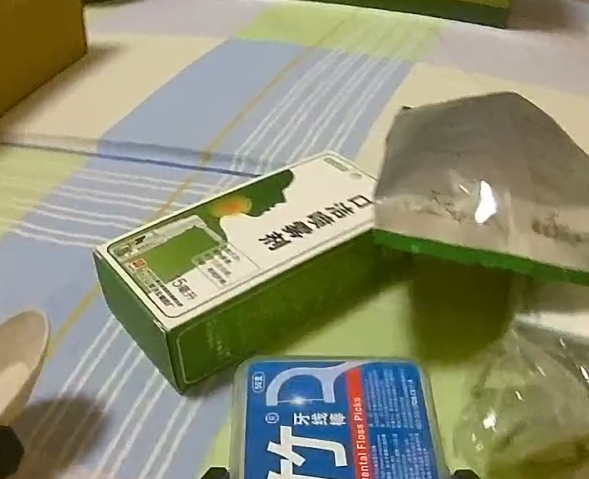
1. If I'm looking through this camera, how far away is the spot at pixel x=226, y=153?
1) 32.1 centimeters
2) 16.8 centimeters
1) 32.1 centimeters
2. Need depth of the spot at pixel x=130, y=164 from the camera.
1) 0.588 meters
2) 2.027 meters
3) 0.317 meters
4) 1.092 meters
3) 0.317 meters
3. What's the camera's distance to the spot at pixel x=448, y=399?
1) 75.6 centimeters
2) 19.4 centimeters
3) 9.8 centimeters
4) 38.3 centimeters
2) 19.4 centimeters
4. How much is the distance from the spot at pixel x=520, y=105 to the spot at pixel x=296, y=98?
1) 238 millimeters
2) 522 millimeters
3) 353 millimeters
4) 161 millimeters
4) 161 millimeters
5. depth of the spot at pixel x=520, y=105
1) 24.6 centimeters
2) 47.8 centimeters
1) 24.6 centimeters
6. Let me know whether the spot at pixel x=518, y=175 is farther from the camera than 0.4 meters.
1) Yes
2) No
2) No
